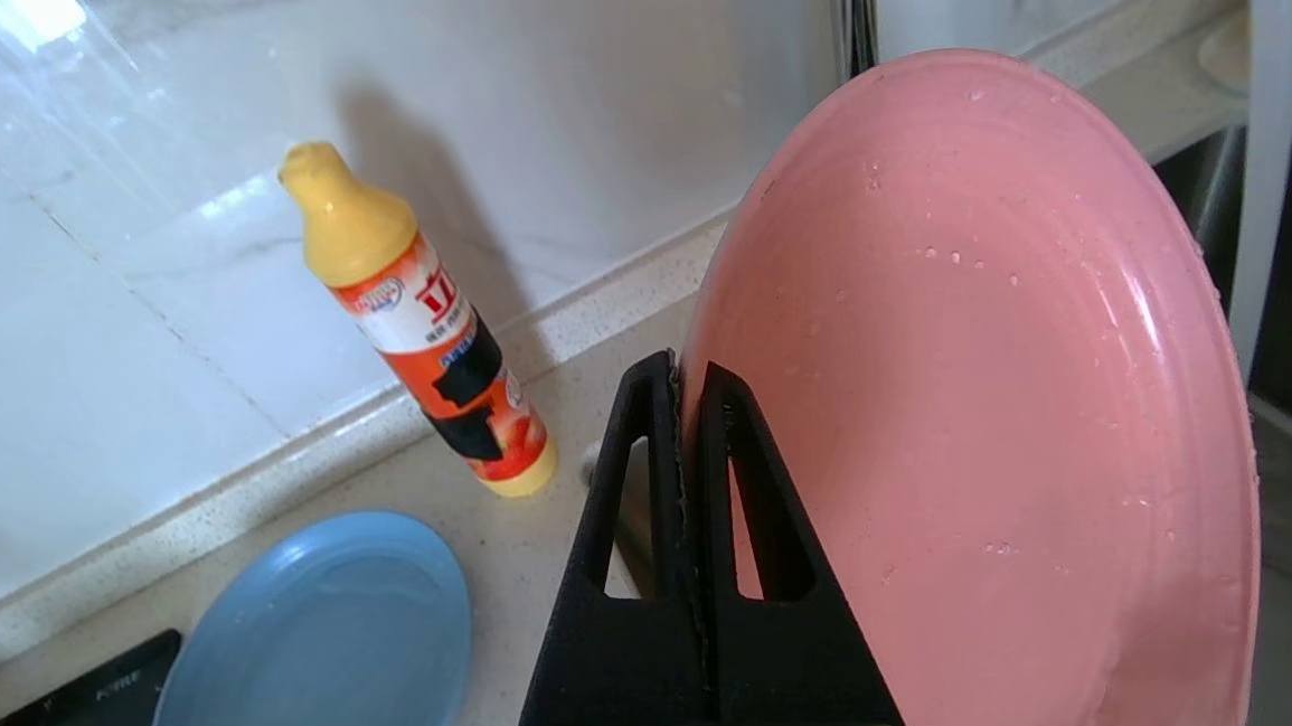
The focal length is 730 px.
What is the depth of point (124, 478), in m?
0.51
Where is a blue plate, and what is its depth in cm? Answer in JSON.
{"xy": [317, 643], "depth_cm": 45.9}
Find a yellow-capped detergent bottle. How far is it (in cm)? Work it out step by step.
Location: (424, 330)
Opposite edges: (290, 150), (548, 478)
Size in the image = √((548 − 290)² + (478 − 150)²) = 417 px
True size ≈ 24.5 cm
Distance = focal length × true size / size in the image = 730 × 24.5 / 417 = 42.9 cm
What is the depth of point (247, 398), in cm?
50.4
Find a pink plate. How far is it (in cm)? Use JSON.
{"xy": [979, 424], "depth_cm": 19.7}
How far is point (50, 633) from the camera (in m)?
0.54
